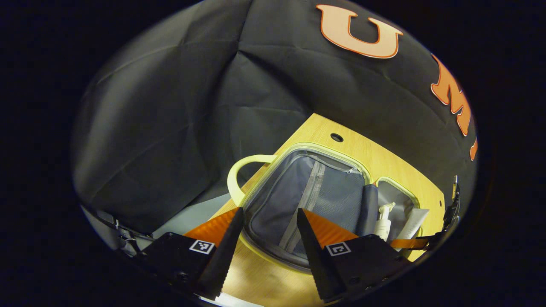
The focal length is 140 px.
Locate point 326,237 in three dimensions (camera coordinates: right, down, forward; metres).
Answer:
(0.041, 0.069, 0.081)

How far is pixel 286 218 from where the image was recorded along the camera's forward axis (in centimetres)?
22.0

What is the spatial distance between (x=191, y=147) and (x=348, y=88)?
753 millimetres

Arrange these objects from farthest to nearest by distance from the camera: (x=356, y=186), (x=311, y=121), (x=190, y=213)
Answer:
(x=190, y=213), (x=311, y=121), (x=356, y=186)

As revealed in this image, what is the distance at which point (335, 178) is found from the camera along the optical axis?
295 mm

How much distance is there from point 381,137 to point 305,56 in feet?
1.647

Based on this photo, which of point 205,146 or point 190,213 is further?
point 190,213

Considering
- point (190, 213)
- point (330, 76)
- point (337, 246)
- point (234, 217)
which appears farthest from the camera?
point (190, 213)

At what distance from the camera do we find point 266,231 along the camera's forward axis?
0.198m

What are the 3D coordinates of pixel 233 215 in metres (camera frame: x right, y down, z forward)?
(-0.039, 0.067, 0.121)

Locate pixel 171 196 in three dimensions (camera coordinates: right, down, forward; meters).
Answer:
(-0.682, 0.306, 0.699)

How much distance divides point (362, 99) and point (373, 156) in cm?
26.2

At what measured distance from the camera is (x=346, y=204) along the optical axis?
0.243 metres

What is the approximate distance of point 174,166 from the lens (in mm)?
572

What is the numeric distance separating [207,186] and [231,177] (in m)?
0.852

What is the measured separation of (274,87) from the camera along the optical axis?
54.5 cm

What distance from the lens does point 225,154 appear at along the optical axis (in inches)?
33.05

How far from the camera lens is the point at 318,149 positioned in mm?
322

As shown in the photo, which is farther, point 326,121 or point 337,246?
point 326,121

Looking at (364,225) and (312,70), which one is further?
(312,70)

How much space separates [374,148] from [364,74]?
35.5cm

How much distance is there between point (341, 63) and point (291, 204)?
532 mm

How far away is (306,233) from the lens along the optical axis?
3.76 inches
